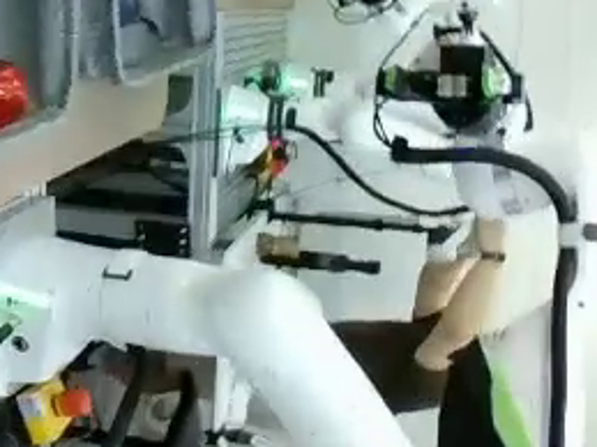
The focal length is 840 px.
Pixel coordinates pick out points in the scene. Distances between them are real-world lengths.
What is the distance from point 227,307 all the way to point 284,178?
2.123 meters

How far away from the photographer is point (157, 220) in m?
2.114

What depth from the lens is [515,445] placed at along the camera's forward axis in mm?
117

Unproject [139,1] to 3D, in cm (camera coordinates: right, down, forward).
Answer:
(-18.2, -25.9, 93.9)

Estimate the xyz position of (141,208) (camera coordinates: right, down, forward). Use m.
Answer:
(-0.440, -0.040, 2.333)

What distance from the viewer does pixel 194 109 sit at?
2008 millimetres

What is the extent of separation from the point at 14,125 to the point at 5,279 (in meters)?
0.417

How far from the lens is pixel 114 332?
954mm

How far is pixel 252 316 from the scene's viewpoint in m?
0.853

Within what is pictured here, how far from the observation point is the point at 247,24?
2237 millimetres

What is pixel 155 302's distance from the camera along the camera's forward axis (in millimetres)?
929

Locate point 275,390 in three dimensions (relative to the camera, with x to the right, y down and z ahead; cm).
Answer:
(-2.1, 17.6, 87.0)

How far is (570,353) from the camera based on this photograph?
34.84 inches

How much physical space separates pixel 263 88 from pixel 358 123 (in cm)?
40.5

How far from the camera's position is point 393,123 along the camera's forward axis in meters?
0.969
